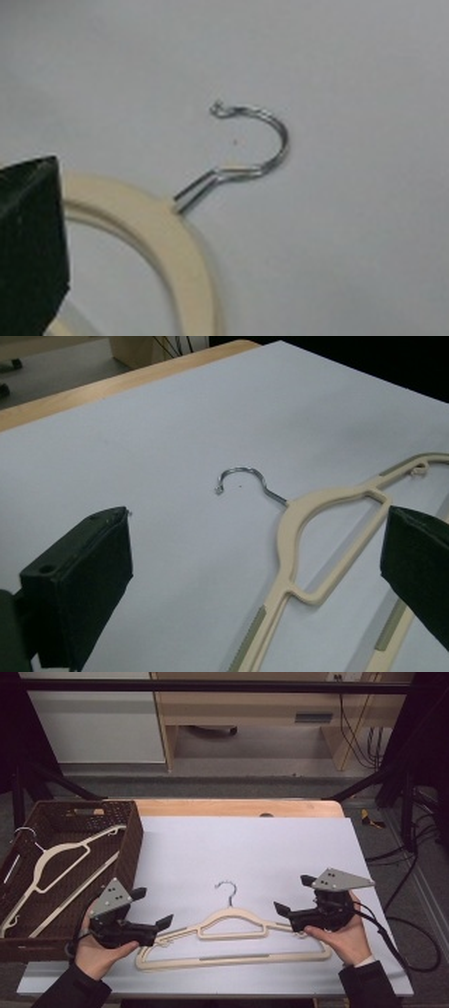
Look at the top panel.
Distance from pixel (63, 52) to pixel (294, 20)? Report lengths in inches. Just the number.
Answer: 5.7
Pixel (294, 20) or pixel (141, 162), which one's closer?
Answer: pixel (141, 162)
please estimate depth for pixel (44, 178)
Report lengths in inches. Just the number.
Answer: 3.4
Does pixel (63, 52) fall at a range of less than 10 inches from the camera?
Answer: No
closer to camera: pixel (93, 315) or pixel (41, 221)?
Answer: pixel (41, 221)
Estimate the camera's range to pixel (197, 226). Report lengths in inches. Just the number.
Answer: 10.7
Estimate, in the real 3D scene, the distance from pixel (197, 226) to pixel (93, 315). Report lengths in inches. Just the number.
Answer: 2.3
